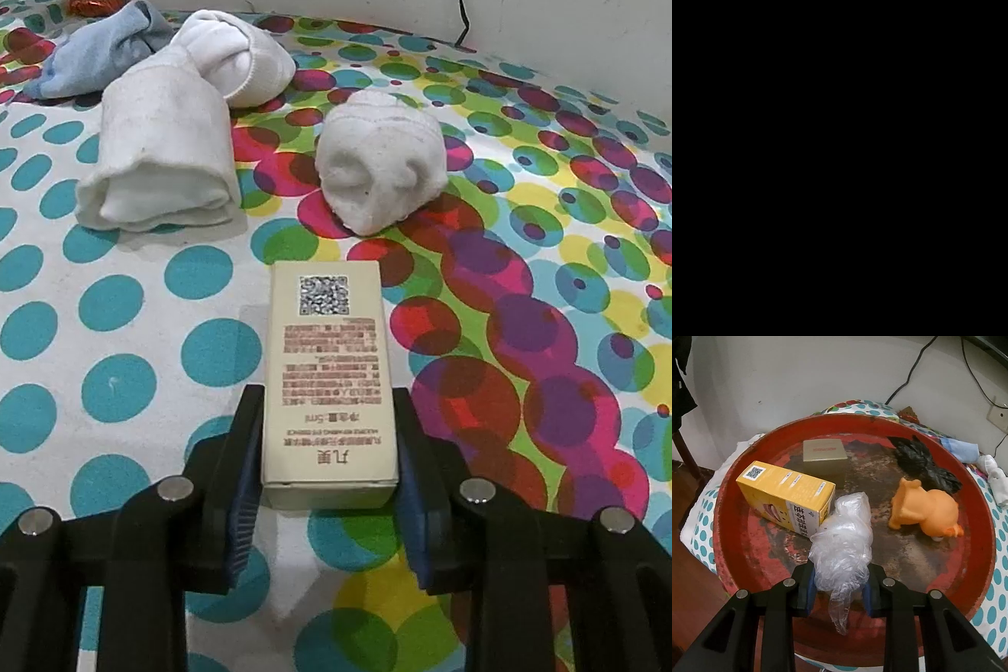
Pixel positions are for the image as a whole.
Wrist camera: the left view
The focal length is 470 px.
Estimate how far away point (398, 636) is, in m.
0.089
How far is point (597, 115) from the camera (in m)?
0.250
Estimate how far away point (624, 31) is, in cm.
23.4
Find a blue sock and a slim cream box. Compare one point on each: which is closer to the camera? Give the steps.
Blue sock: at (103, 54), depth ≈ 21.6 cm
Slim cream box: at (330, 382), depth ≈ 10.4 cm
Comparison: 10.4 < 21.6
Closer: slim cream box
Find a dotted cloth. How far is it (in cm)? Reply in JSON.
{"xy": [27, 329], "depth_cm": 14.2}
